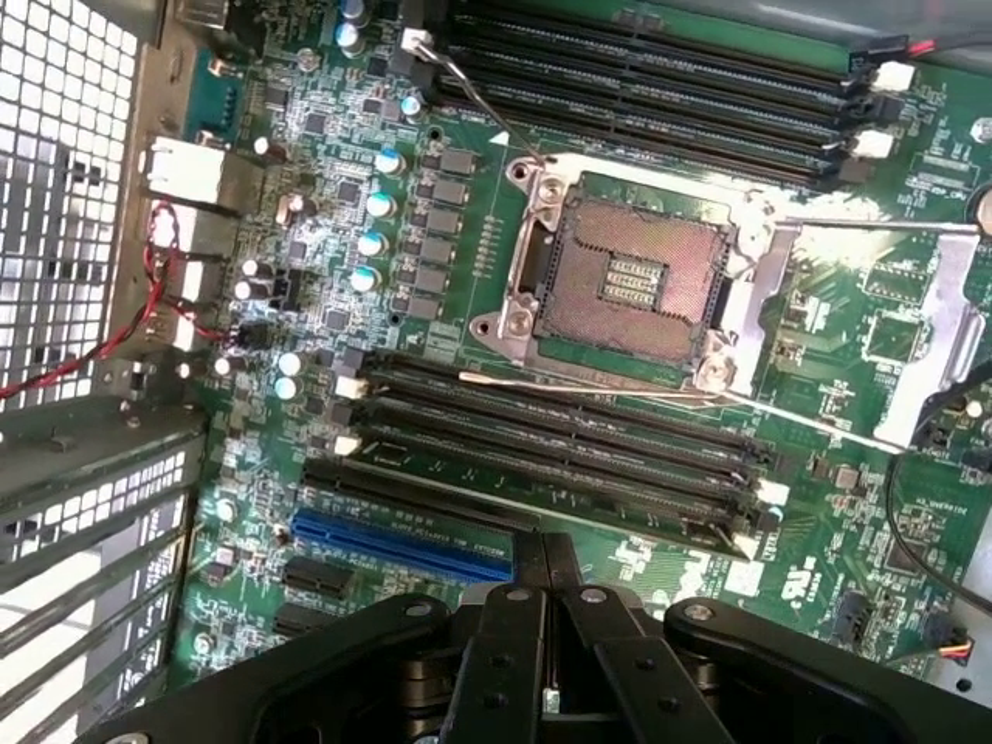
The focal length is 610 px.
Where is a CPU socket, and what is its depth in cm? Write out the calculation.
Location: (645, 264)
Opposite edges: (515, 253), (763, 301)
Size in the image = sqrt((763 - 515)**2 + (301 - 253)**2) = 253 px
True size ~ 8.4 cm
Distance = focal length * true size / size in the image = 610 * 8.4 / 253 = 20.3 cm
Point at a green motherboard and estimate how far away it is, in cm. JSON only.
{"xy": [842, 321], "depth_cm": 20.9}
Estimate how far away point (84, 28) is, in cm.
16.1
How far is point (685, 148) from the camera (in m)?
0.204
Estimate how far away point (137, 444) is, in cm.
19.8
